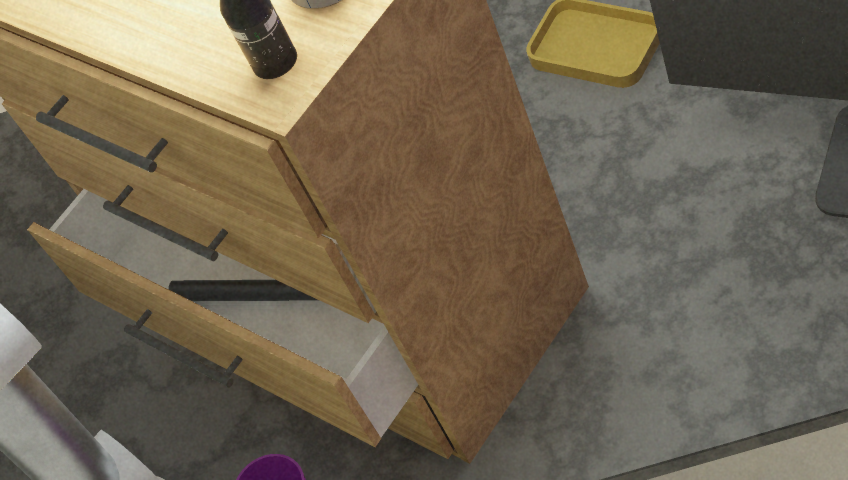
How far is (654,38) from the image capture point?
2065 millimetres

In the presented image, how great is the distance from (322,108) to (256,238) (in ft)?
0.81

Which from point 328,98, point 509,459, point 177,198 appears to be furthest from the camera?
point 509,459

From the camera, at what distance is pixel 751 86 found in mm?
1829

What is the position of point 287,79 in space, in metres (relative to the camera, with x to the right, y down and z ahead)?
(-0.120, -0.141, 1.351)

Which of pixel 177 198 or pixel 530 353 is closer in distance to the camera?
pixel 177 198

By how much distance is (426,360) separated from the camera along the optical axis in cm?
163.6

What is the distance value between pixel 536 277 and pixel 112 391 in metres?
0.61

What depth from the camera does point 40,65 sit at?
150.8cm

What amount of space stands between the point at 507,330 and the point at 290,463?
29.4 centimetres

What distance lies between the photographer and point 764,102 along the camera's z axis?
6.493ft

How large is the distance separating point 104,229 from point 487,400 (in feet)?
1.69

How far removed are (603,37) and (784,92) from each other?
1.192 ft

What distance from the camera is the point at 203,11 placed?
4.702 ft

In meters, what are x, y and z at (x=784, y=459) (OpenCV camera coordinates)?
(0.597, 0.363, 2.547)

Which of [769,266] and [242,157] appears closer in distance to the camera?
[242,157]

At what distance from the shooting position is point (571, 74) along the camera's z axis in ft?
6.85

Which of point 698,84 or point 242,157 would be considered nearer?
point 242,157

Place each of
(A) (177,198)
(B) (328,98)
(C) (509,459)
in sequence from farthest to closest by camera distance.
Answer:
(C) (509,459), (A) (177,198), (B) (328,98)

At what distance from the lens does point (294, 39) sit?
4.519 ft

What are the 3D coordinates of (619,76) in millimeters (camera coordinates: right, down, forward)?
(260, -217, 2042)

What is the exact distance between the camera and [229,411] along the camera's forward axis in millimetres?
1938

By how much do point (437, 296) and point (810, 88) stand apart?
53.0 centimetres
